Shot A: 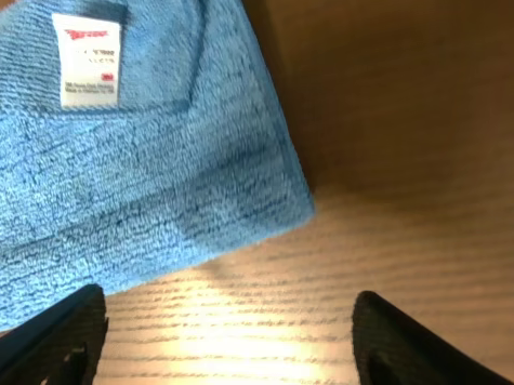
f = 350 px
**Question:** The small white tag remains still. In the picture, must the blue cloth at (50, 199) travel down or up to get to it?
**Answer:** up

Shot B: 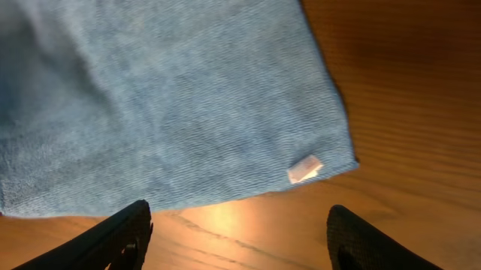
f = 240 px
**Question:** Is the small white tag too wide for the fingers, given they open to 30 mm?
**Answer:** Nope

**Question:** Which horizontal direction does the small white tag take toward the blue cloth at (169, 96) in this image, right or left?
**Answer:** left

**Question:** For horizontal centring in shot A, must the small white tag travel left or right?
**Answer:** right

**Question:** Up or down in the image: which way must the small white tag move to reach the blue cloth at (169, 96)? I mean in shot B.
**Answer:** up

